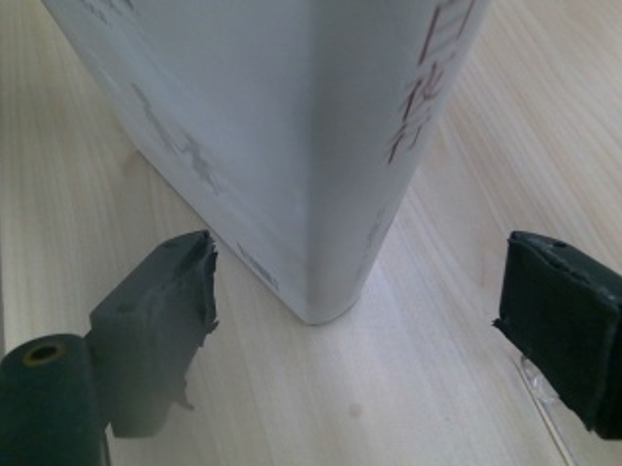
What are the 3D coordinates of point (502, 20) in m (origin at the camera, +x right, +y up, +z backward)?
(0.141, 0.157, -0.307)

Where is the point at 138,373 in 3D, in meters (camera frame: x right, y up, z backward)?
(-0.028, -0.023, -0.068)

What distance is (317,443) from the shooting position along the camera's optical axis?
0.19 m

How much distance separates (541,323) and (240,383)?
15.3 centimetres

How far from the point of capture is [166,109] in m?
0.12

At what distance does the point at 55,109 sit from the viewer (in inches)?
10.41

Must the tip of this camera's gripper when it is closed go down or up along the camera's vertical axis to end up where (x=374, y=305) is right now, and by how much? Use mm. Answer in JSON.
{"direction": "down", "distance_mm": 31}

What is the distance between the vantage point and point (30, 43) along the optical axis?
0.937ft

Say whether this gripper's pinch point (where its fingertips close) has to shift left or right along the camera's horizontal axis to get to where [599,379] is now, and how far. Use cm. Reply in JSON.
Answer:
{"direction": "right", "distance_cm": 3.7}

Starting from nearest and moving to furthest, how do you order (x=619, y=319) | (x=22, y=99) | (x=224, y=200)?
(x=619, y=319) < (x=224, y=200) < (x=22, y=99)

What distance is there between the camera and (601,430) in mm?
69

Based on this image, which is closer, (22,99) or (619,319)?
(619,319)

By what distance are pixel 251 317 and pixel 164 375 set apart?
0.14 meters

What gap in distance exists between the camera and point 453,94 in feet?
0.91

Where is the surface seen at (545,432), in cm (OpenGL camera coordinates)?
(11.0, -9.4, -19.5)

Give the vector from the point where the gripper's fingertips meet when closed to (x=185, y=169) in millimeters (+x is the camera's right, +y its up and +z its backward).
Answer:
(-64, 33, -68)

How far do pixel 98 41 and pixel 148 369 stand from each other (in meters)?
0.12

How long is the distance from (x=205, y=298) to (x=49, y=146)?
0.719 ft

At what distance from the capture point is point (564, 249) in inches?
3.24

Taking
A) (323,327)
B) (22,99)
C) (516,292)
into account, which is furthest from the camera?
(22,99)

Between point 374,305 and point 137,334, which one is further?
point 374,305

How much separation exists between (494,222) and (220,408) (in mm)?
177

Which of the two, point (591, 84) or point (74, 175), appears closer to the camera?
point (74, 175)

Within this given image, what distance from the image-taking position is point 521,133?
0.871 feet

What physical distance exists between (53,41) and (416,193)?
26.3cm

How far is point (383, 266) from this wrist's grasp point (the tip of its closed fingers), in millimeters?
118

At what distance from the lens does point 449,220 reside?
0.786ft
